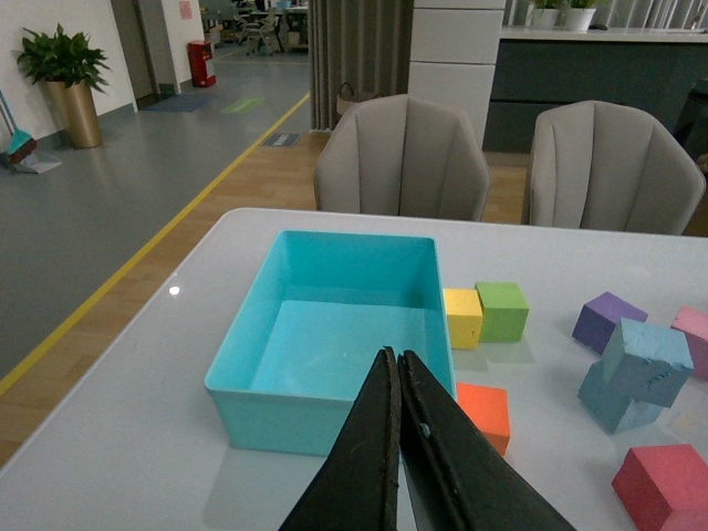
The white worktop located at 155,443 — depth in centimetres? ~47.3 cm
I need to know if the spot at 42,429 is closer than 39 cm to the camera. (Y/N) N
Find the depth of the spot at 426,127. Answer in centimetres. ~111.6 cm
